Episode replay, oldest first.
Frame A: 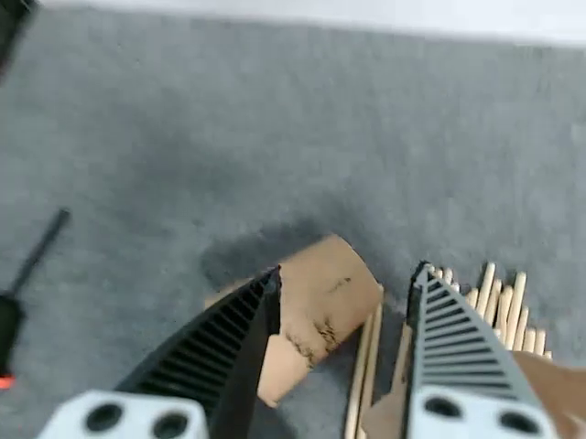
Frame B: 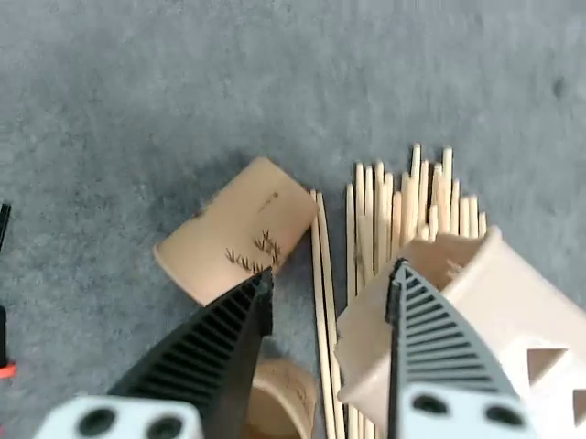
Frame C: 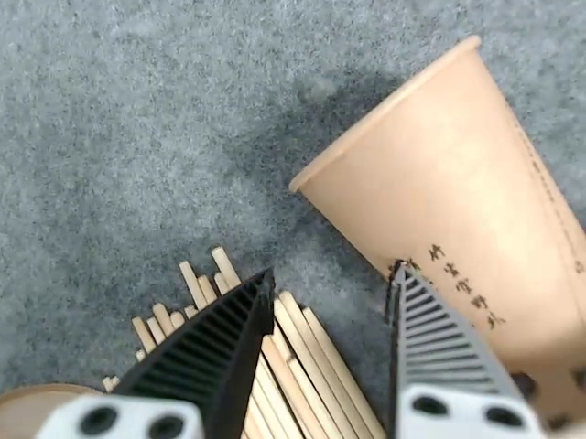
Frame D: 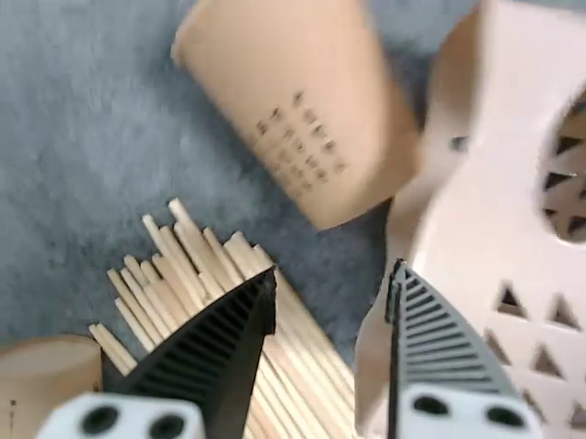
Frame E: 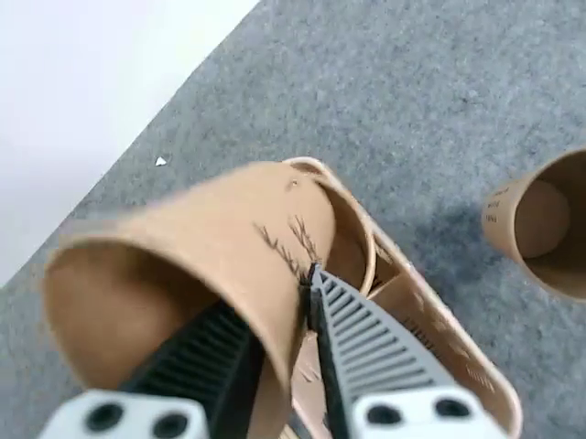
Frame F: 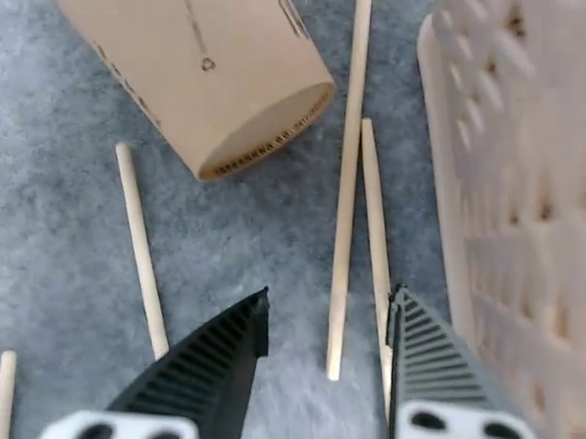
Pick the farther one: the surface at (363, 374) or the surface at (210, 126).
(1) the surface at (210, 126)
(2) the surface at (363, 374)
(2)
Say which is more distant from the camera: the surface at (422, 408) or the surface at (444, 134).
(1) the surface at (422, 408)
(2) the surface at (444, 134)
(2)
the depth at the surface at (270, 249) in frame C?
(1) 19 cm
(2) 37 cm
(1)
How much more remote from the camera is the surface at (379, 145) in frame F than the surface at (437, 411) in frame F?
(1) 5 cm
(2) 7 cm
(2)
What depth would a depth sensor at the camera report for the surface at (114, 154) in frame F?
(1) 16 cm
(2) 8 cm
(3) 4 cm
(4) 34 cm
(1)
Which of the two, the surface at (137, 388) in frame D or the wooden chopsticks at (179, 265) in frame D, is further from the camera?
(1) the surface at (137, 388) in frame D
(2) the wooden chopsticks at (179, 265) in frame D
(2)
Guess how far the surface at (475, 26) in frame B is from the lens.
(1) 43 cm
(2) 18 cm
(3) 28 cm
(3)
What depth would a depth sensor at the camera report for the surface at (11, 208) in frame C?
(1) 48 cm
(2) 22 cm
(2)
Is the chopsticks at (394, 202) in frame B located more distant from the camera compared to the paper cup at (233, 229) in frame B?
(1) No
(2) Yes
(2)
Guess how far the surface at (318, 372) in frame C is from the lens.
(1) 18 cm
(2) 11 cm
(1)
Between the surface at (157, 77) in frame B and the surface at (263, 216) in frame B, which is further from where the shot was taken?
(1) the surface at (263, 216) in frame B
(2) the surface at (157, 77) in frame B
(2)
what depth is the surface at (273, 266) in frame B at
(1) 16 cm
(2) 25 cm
(2)
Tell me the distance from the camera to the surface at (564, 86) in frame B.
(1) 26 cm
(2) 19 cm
(1)
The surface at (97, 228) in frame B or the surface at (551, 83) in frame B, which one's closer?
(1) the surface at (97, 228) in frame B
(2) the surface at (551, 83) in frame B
(2)
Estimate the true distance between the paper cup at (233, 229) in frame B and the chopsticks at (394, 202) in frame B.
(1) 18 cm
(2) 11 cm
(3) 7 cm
(2)
